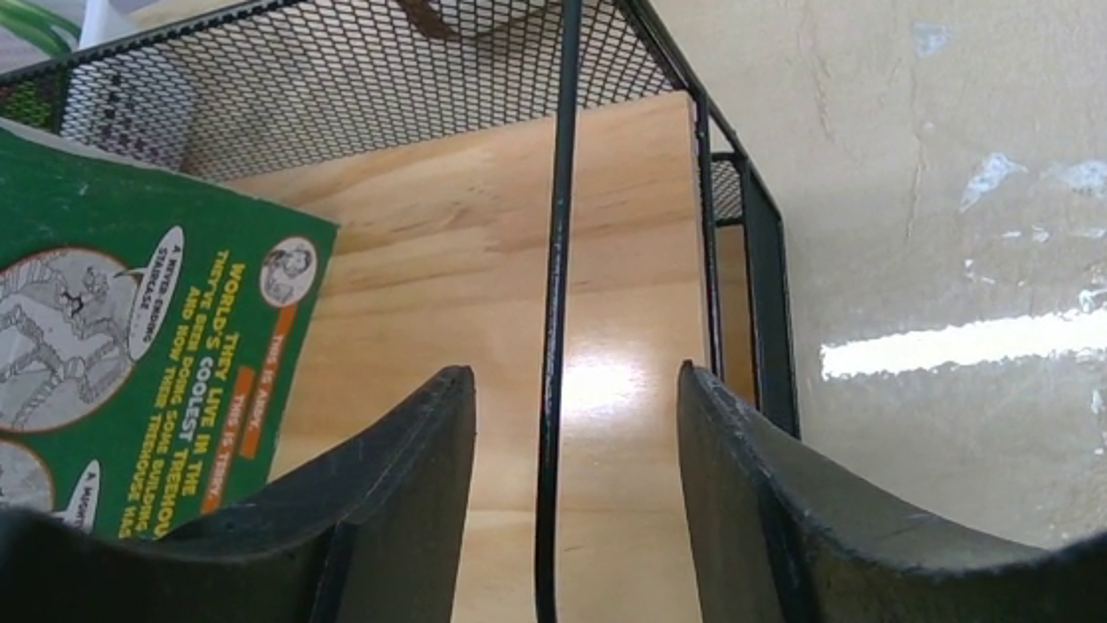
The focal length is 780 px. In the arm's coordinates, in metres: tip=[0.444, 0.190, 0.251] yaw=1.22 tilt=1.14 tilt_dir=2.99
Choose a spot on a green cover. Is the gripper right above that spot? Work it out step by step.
Green cover: at (120, 306)
Going straight down, the gripper lands at: (572, 381)
Error right in the picture ≈ -0.120 m
Error up in the picture ≈ 0.023 m
Picture right, in the arm's axes = (cos(yaw), sin(yaw)) = (cos(1.22), sin(1.22)) = (0.344, 0.939)
Picture up, in the arm's axes = (-sin(yaw), cos(yaw)) = (-0.939, 0.344)
Move = error right × picture right + error up × picture up = -0.120 × (0.344, 0.939) + 0.023 × (-0.939, 0.344) = (-0.063, -0.105) m
Goal = tip + move = (0.444, 0.190) + (-0.063, -0.105) = (0.381, 0.085) m
Distance to move = √((-0.063)² + (-0.105)²) = 0.122 m
Lined up (within 0.02 m)? 0.122 ≥ 0.02, so no
